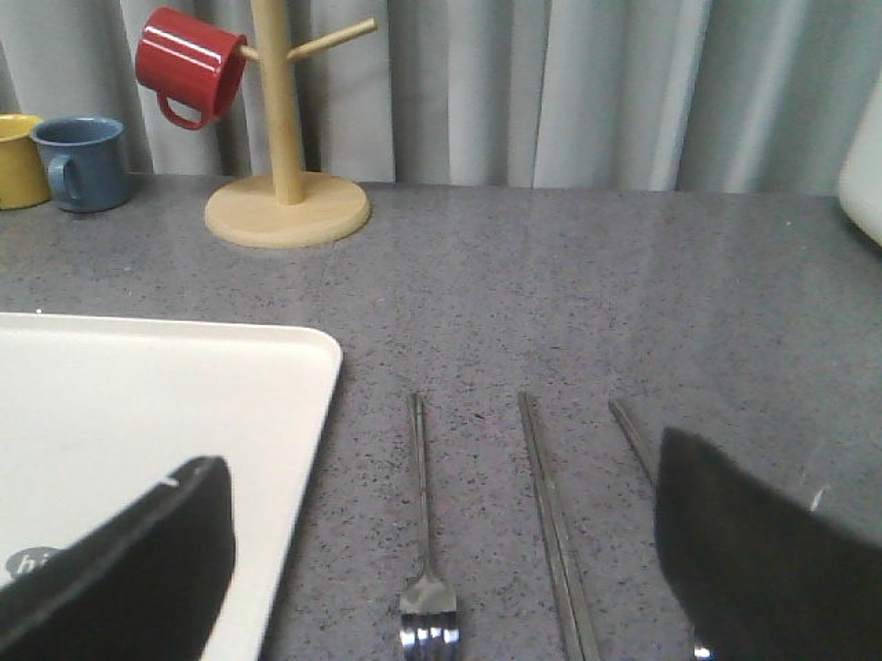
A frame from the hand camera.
Counting objects from the left edge of the photo, would the fork near (427, 605) be counted before the slim shiny metal utensil near (576, 632)?
A. no
B. yes
-> B.
A lid slides in horizontally and hides the fork near (427, 605) only after hiding the slim shiny metal utensil near (576, 632). From which side of the image does it enter: right or left?
A. right
B. left
-> A.
